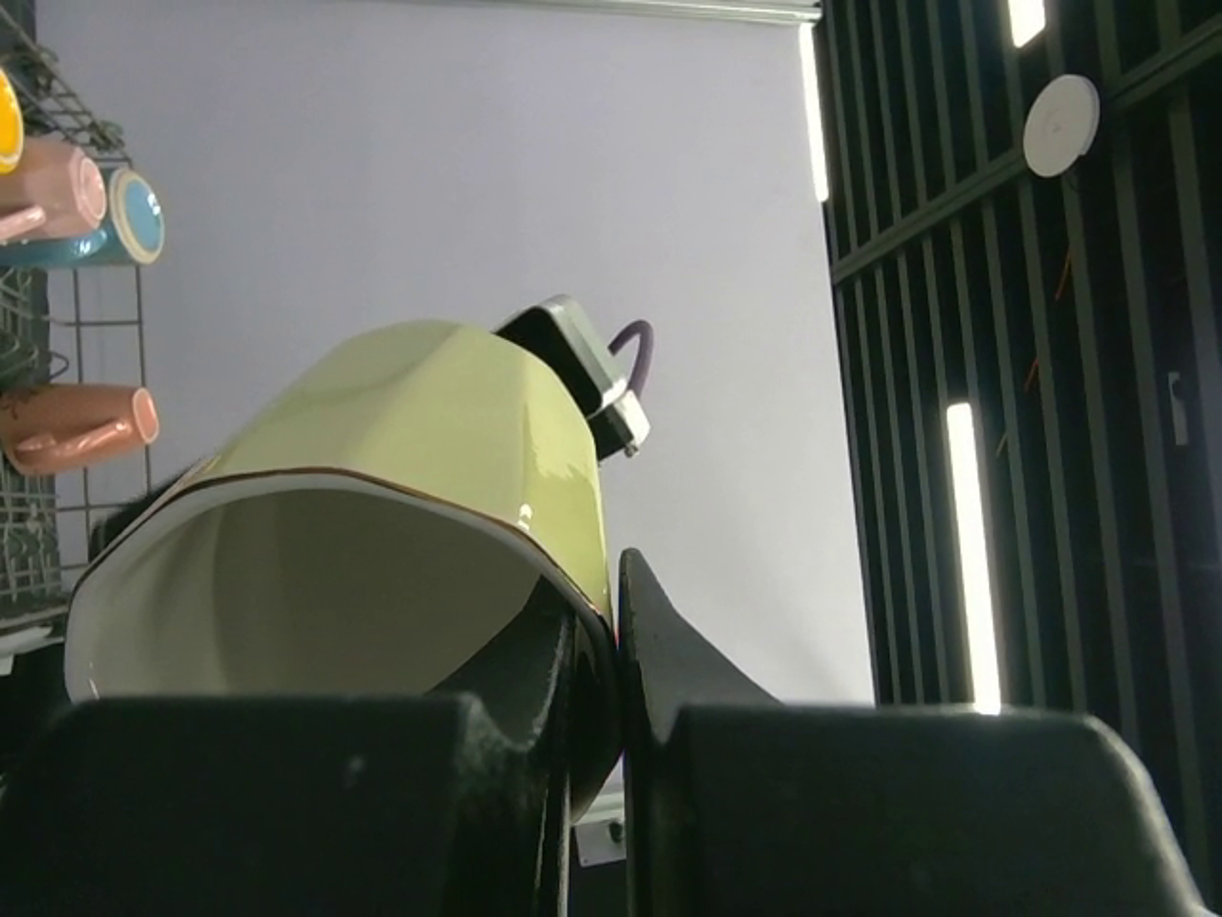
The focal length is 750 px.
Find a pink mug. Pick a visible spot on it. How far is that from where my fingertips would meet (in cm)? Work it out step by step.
Where the fingertips would meet: at (595, 554), depth ≈ 14.9 cm
Pink mug: at (58, 428), depth ≈ 63.8 cm
Forward = object depth − fingertip depth = 63.8 − 14.9 = 48.9 cm
Right of the fingertips ≈ -47.4 cm
Down from the fingertips ≈ -4.7 cm
Distance = √(forward² + right² + down²) = √(48.9² + (-47.4)² + (-4.7)²) = 68.3 cm
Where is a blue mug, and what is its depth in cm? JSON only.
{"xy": [128, 237], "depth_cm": 65.3}
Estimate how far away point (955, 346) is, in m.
2.406
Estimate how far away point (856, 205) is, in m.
2.797
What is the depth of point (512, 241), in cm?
92.1
